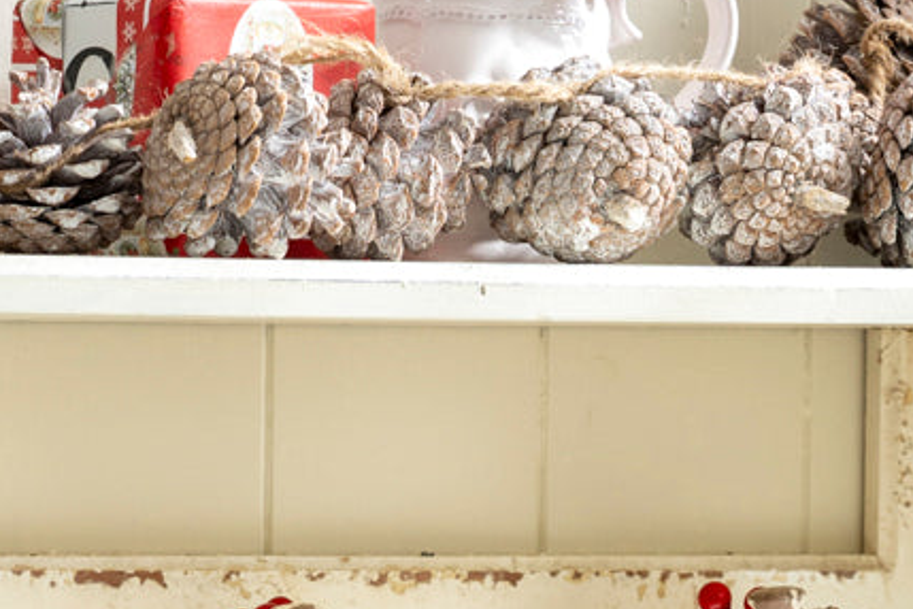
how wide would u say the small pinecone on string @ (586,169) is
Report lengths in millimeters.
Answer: About 61 millimetres.
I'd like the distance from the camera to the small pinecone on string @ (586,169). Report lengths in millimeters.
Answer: About 818 millimetres.
